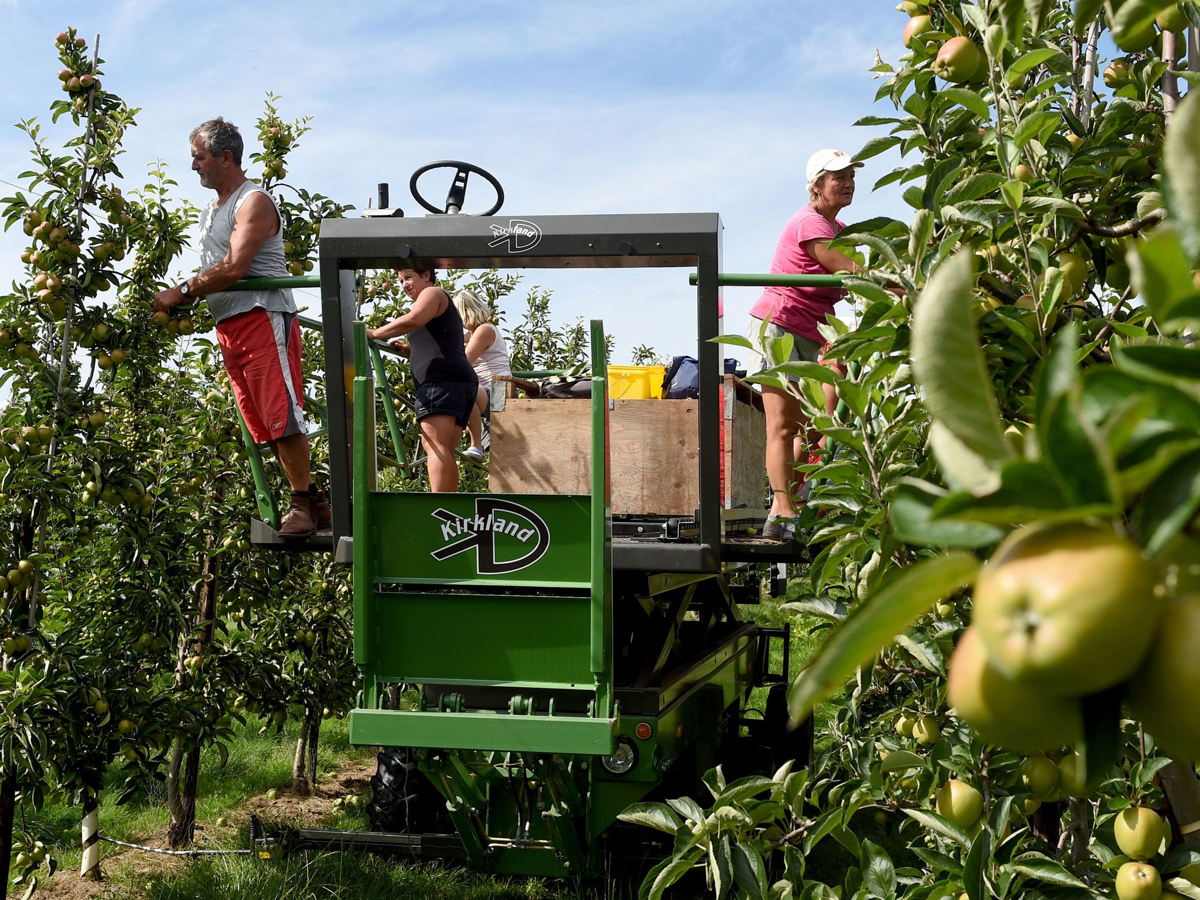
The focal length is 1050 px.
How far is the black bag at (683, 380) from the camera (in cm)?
504.7
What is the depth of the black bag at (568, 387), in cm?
512.5
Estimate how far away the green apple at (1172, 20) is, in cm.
131.9
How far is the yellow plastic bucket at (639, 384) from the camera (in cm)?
499.2
